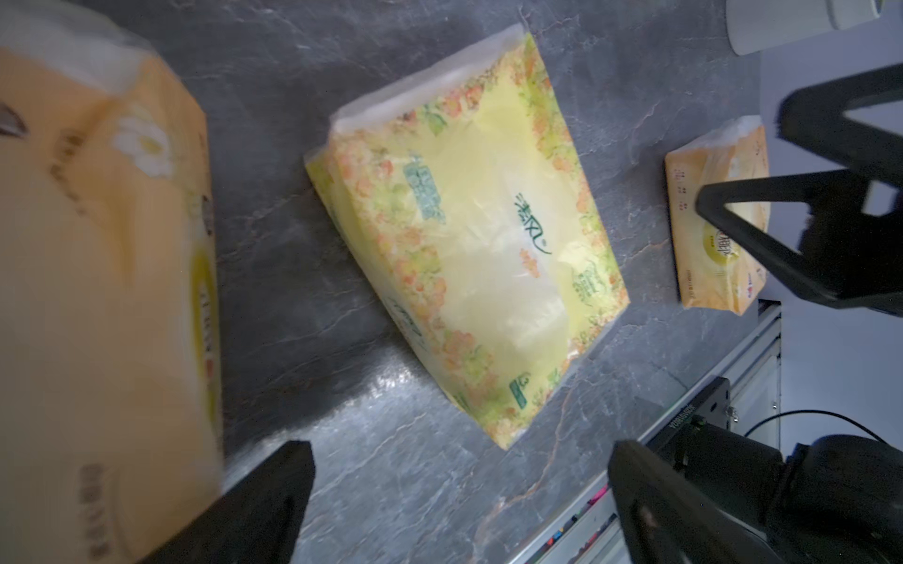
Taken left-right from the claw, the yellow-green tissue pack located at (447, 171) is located 0.3 cm to the left.
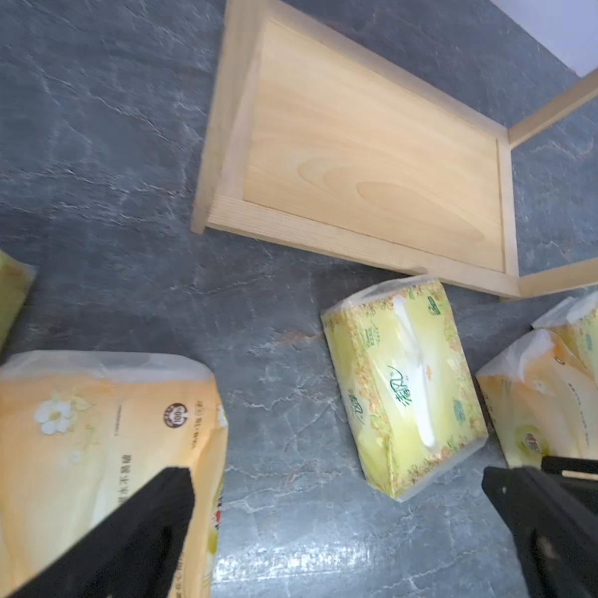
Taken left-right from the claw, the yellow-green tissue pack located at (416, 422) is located 5.1 cm to the right.
